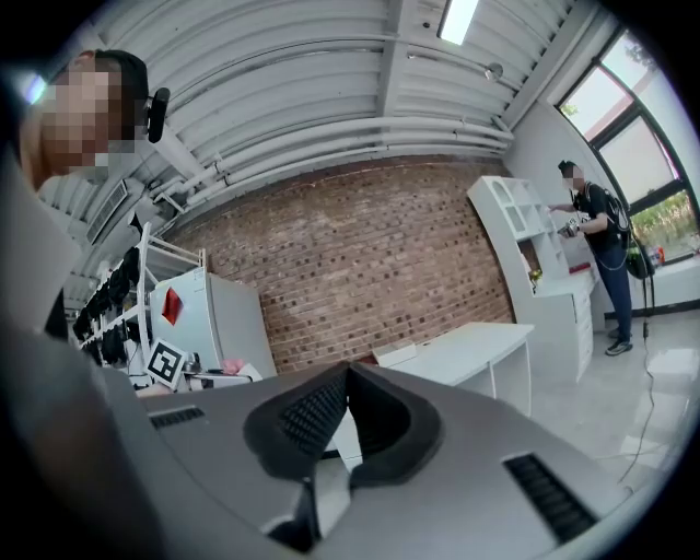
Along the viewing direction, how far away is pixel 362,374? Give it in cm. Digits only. 8.9
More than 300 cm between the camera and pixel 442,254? no
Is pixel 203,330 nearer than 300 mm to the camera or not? no
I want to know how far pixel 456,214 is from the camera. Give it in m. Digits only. 1.380
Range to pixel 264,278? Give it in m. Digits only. 1.239
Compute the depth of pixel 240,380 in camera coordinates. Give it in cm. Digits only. 22.5
